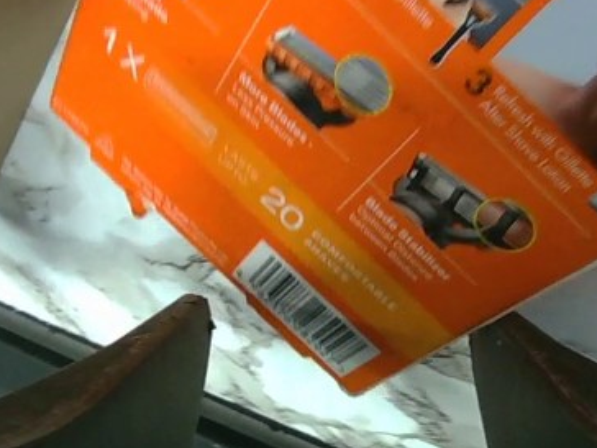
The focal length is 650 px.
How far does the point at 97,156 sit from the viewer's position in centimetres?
15.1

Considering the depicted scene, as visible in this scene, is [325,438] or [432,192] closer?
[432,192]

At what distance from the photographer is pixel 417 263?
11.4 cm

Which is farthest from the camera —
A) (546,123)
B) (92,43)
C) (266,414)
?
(266,414)

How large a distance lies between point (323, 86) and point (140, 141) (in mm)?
51

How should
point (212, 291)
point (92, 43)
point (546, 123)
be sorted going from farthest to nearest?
point (212, 291), point (92, 43), point (546, 123)

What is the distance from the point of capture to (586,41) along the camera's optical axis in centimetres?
7.7

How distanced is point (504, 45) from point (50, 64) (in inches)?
5.64

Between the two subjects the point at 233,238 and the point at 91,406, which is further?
the point at 233,238

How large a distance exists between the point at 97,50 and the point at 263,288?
59mm

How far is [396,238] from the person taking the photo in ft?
0.372

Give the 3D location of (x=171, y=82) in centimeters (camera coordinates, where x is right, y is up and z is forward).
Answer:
(-2.3, 2.6, 12.3)

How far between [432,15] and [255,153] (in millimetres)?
46

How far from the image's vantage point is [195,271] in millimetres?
203

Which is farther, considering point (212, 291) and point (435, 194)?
point (212, 291)

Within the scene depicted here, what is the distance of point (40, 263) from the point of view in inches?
10.29

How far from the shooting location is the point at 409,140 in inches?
3.94

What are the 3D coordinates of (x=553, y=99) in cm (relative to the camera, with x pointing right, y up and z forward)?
(3.4, 1.7, 8.3)

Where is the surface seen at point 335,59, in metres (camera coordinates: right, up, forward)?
(0.006, 0.025, 0.099)

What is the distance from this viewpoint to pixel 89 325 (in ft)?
0.881

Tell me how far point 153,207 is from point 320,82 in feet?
0.200

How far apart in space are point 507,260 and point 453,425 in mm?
89

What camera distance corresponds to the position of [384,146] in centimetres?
10.3
